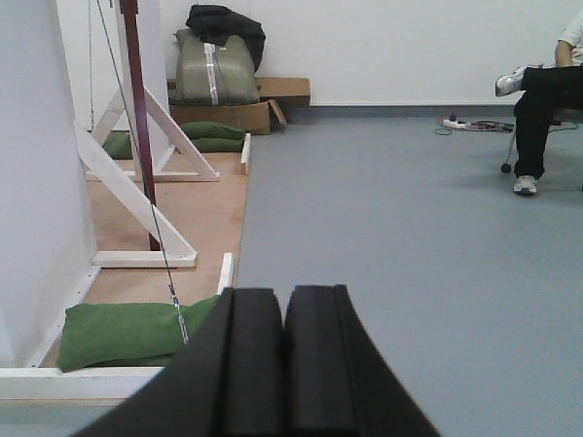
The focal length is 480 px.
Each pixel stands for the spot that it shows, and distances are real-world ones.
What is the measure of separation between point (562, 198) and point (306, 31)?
230.0 centimetres

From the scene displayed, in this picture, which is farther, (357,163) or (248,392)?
(357,163)

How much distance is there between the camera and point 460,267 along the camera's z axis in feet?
6.327

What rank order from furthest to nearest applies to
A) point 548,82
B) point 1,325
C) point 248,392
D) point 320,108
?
point 320,108 > point 548,82 > point 1,325 > point 248,392

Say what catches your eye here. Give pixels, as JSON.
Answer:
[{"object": "brown door", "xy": [134, 103]}, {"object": "steel guy wire", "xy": [167, 267]}]

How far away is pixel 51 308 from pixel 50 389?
1.022 ft

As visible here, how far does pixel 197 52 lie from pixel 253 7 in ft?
2.135

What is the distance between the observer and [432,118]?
164.11 inches

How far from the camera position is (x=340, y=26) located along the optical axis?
3851 mm

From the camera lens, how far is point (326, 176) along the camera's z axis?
111.67 inches

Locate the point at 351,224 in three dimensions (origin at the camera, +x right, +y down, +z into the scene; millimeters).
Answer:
(282, 28, 2268)

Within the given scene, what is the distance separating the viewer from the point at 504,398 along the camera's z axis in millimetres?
1316

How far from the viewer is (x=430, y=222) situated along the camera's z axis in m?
2.288

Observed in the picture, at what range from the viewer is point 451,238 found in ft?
7.028

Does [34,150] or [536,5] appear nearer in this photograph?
[34,150]

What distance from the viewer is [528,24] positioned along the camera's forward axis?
3.872m

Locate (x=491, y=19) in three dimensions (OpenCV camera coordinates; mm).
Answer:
(1597, -1585, 3849)

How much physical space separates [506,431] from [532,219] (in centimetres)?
138.0
